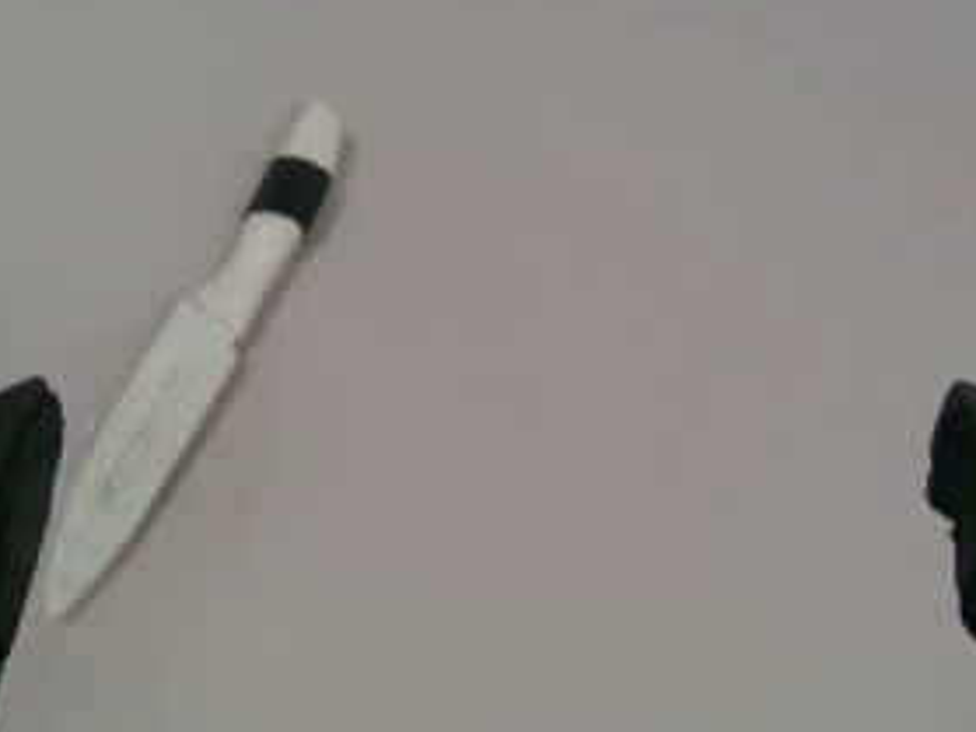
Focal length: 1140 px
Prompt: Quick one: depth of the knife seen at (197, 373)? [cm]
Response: ~36.7 cm.

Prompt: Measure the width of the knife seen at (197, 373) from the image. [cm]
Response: ~2.9 cm.

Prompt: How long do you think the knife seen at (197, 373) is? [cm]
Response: ~19.0 cm.

